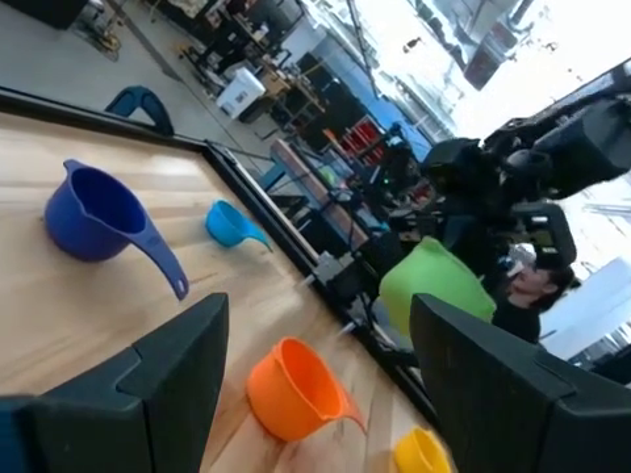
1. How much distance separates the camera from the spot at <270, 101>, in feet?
The camera sees the spot at <270, 101> at a depth of 16.4 feet.
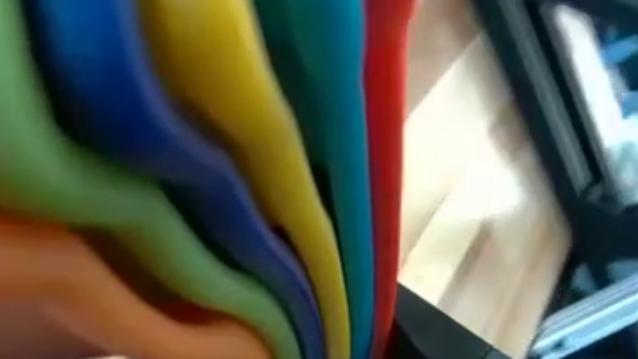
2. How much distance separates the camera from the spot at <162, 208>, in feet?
The camera sees the spot at <162, 208> at a depth of 0.2 feet.
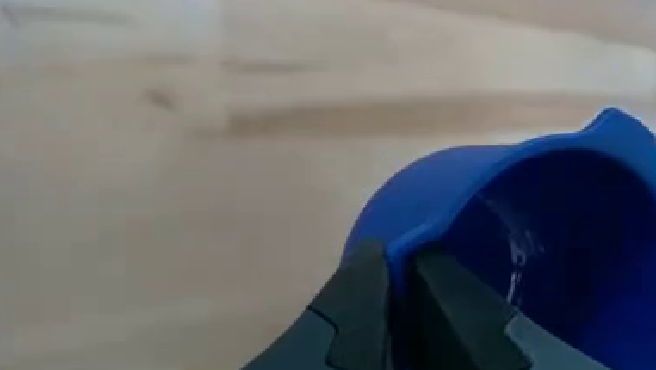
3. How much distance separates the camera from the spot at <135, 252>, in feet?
The camera sees the spot at <135, 252> at a depth of 0.4 feet.
